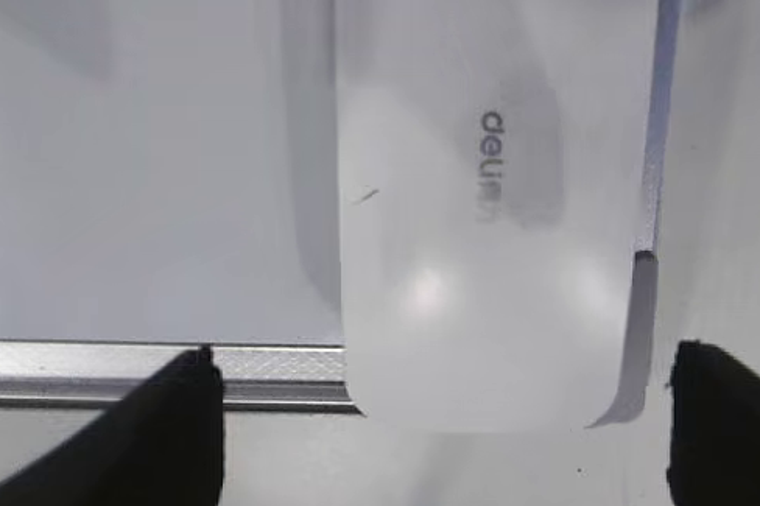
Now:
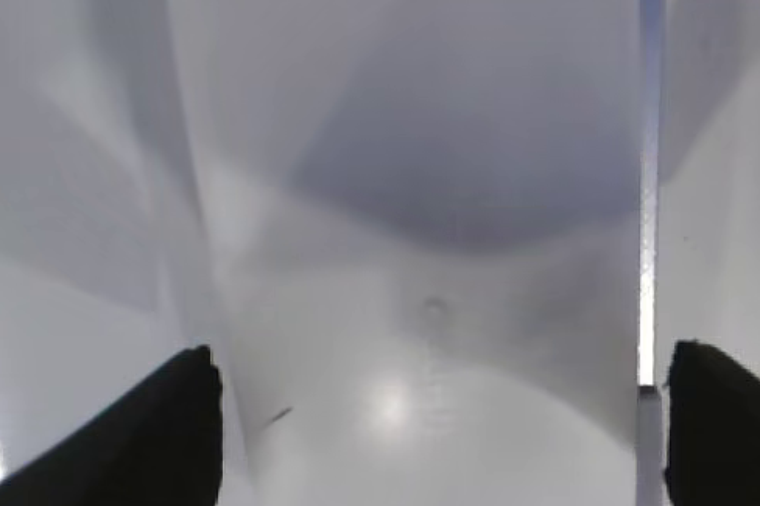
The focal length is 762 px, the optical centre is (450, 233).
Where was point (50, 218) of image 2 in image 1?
[199, 66]
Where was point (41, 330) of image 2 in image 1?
[176, 158]
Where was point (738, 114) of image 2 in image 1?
[744, 46]
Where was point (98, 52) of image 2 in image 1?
out of view
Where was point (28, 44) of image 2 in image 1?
out of view
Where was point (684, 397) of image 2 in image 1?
on the gripper
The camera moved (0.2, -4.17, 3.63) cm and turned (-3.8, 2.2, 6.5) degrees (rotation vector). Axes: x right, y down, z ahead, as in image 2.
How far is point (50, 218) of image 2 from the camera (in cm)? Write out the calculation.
Match in image 1: (199, 66)
Lens distortion: small
Corrected for the turn = (199, 66) rotated by (3.8, -2.2, -6.5) degrees = (141, 42)
Parallax in y = 42 - 218 = -176 px
Pixels from centre = 42 - 233 = -191 px
Depth = (focal length * move down - pixels from centre * move ahead) / parallax = (762 * (-4.17) - (-191) * 3.63) / (-176) = (-3177.54 - (-693.33)) / (-176) = -2484.21 / (-176) = 14.1 cm
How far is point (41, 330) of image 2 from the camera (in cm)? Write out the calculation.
Match in image 1: (176, 158)
Lens distortion: small
Corrected for the turn = (176, 158) rotated by (3.8, -2.2, -6.5) degrees = (130, 139)
Parallax in y = 139 - 330 = -191 px
Pixels from centre = 139 - 233 = -94 px
Depth = (focal length * move down - pixels from centre * move ahead) / parallax = (762 * (-4.17) - (-94) * 3.63) / (-191) = (-3177.54 - (-341.22)) / (-191) = -2836.32 / (-191) = 14.8 cm
